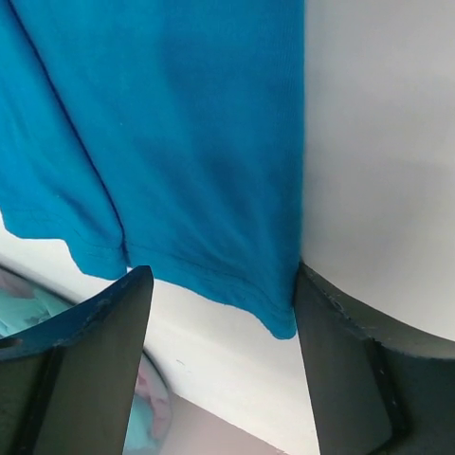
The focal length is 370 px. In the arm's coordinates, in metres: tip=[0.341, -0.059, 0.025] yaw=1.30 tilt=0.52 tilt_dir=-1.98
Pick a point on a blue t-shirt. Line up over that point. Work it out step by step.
Blue t-shirt: at (165, 133)
Spot straight below the gripper: (233, 256)
Error right in the picture: about -0.026 m
Error up in the picture: about 0.052 m
Picture right, in the arm's axes = (cos(yaw), sin(yaw)) = (cos(1.30), sin(1.30)) = (0.267, 0.964)
Picture up, in the arm's axes = (-sin(yaw), cos(yaw)) = (-0.964, 0.267)
Move = error right * picture right + error up * picture up = -0.026 * (0.267, 0.964) + 0.052 * (-0.964, 0.267) = (-0.057, -0.011) m
Goal = tip + move = (0.341, -0.059) + (-0.057, -0.011) = (0.284, -0.070) m
Distance to move = sqrt((-0.057)^2 + (-0.011)^2) = 0.058 m
Lined up already (within 0.02 m)? 0.058 >= 0.02, so no
